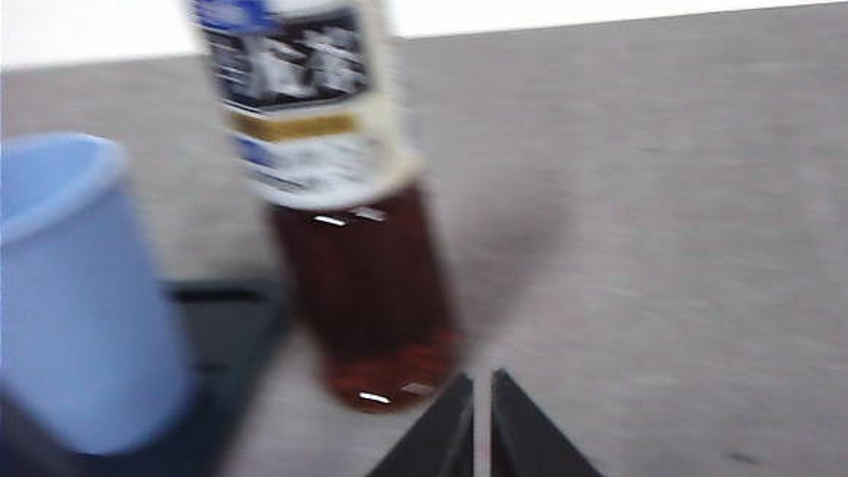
Question: you're the gripper. is the blue cup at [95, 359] less than 40cm from your fingertips?
Answer: yes

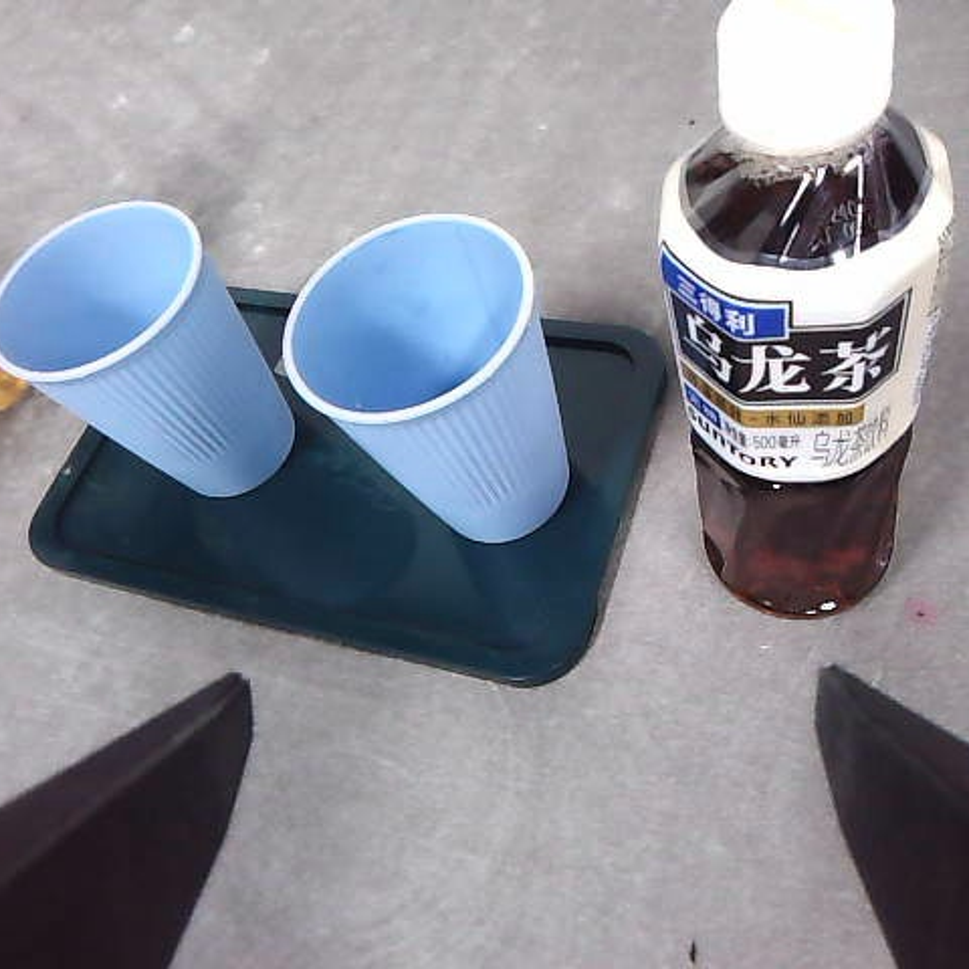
Question: you're the gripper. is the bottle at [806, 221] less than 7.3cm from your fingertips?
Answer: no

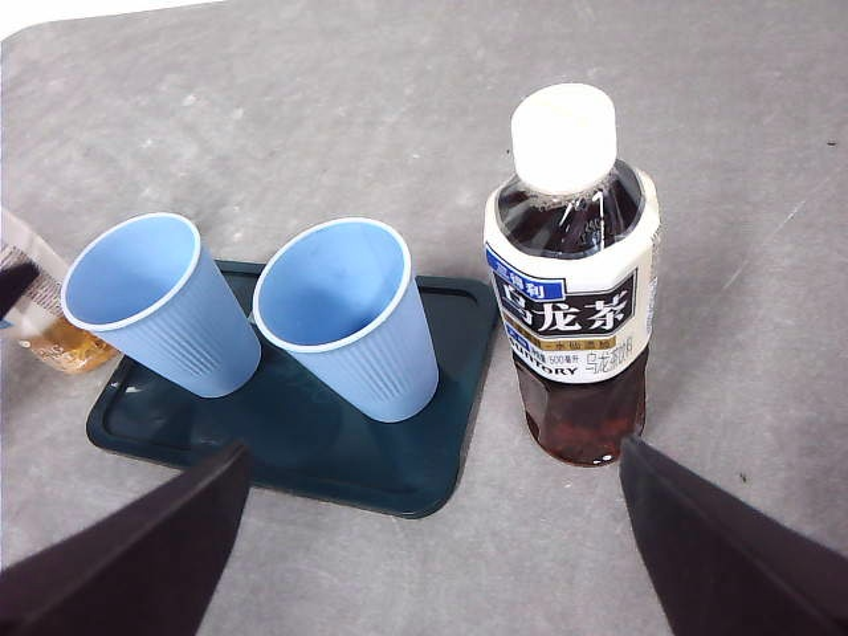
Question: you're the gripper. is the bottle at [573, 224] less than 20cm from your fingertips?
Answer: yes

